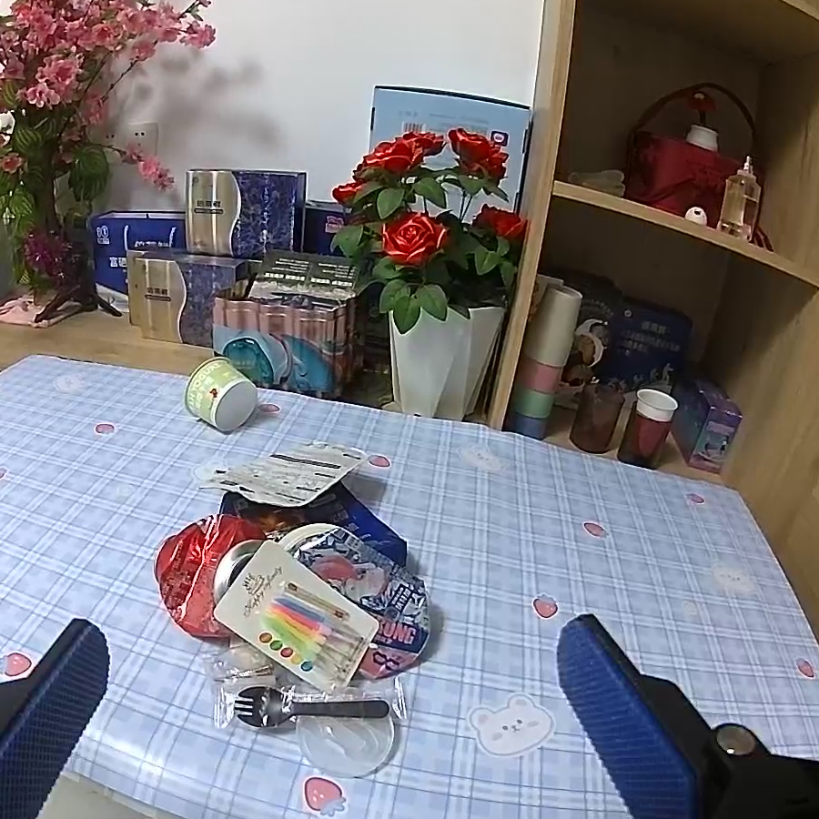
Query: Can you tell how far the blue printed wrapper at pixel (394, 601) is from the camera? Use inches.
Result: Roughly 16.6 in.
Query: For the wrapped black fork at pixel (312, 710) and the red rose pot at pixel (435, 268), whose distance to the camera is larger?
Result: The red rose pot.
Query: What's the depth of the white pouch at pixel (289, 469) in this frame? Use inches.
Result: Roughly 21.7 in.
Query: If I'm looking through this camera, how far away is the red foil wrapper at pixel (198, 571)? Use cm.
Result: Roughly 43.0 cm.
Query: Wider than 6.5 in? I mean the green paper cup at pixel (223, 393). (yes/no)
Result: No.
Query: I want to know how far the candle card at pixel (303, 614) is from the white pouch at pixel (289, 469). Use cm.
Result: Roughly 19.3 cm.
